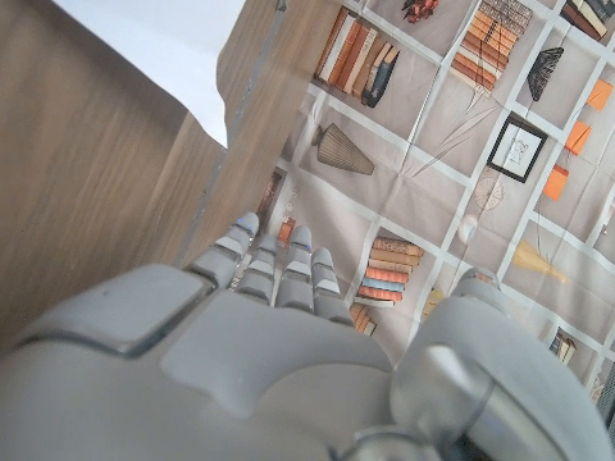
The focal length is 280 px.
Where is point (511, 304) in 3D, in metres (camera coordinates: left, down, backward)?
(-0.451, 0.150, -0.581)

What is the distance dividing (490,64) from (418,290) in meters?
0.456

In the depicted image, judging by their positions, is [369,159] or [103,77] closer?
[103,77]

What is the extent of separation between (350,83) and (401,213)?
26.1 centimetres

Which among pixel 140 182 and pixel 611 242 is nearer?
pixel 140 182

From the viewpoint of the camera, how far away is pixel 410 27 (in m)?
0.566

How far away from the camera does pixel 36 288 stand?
0.150 meters

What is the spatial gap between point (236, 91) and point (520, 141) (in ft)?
1.953

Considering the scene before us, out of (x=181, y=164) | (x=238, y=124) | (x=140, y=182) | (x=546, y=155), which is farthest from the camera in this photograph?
(x=546, y=155)

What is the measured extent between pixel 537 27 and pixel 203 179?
72.4 cm

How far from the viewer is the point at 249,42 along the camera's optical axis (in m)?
0.260

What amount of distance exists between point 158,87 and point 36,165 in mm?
75

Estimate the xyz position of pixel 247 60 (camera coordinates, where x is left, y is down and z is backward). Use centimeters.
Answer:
(5.2, -14.2, -27.1)

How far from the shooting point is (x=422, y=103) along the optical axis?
0.570 m

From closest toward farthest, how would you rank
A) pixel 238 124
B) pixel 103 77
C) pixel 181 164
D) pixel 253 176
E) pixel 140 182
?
pixel 103 77 < pixel 140 182 < pixel 181 164 < pixel 238 124 < pixel 253 176

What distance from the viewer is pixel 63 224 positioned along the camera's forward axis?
0.150 meters

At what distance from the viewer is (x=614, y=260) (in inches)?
22.42

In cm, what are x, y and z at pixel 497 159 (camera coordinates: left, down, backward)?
(-40.3, -13.9, -56.9)

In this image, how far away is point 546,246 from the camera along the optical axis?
57.3 cm

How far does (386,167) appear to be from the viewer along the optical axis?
576 mm

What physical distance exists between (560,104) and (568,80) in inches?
1.92

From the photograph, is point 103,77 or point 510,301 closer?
point 103,77

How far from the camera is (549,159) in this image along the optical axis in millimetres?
566
